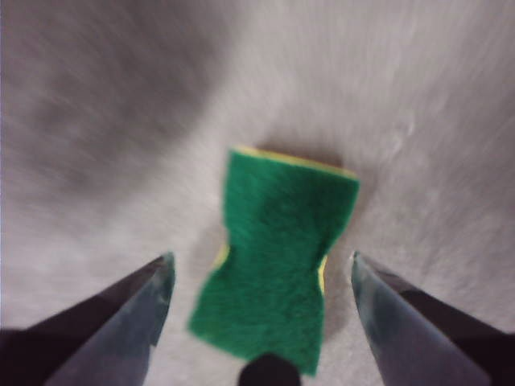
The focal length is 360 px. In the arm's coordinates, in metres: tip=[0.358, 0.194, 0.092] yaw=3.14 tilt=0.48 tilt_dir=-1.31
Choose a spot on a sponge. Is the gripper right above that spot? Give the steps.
Sponge: pixel (277, 270)
Where the gripper would land: (274, 253)
Gap right in the picture ≈ 0.001 m
Gap up in the picture ≈ -0.008 m
Picture right, in the arm's axes = (cos(yaw), sin(yaw)) = (cos(3.14), sin(3.14)) = (-1.000, 0.002)
Picture up, in the arm's axes = (-sin(yaw), cos(yaw)) = (-0.002, -1.000)
Move = gap right * picture right + gap up * picture up = 0.001 * (-1.000, 0.002) + (-0.008) * (-0.002, -1.000) = (-0.001, 0.008) m
Target = tip + move = (0.358, 0.194) + (-0.001, 0.008) = (0.357, 0.202) m
Length of the move = sqrt((-0.001)^2 + 0.008^2) = 0.008 m
Lined up (within 0.02 m)? 0.008 < 0.02, so yes
